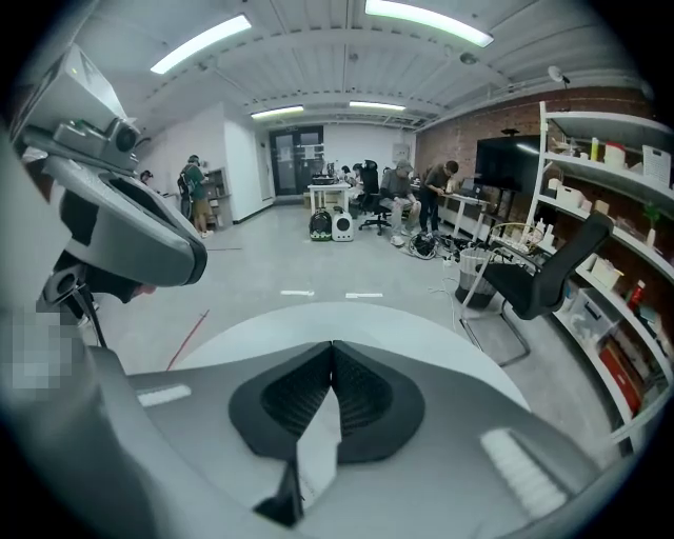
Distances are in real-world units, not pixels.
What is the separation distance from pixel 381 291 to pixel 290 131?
197.95 inches

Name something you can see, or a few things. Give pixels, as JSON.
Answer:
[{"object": "lid", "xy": [316, 446]}]

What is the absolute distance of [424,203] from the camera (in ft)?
7.032

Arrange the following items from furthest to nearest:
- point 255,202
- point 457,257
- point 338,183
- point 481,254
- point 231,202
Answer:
point 255,202
point 231,202
point 338,183
point 457,257
point 481,254

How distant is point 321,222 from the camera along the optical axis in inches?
82.71

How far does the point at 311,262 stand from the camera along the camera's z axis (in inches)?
65.62

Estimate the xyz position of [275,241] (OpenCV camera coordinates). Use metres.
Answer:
(-0.865, -0.326, 2.186)

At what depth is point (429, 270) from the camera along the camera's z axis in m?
1.507

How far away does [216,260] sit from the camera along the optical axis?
1.746m

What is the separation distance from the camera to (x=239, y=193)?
300.7 cm

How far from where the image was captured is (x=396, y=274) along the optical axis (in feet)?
4.806

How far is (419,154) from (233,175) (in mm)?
4758

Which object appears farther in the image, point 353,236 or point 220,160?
point 220,160

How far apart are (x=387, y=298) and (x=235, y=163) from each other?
12.379ft

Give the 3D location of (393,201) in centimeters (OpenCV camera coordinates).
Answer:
(78.9, -85.9, 202.1)

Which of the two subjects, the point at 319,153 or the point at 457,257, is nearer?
the point at 457,257

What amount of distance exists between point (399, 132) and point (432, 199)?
10.332ft

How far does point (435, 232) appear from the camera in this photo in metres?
2.262
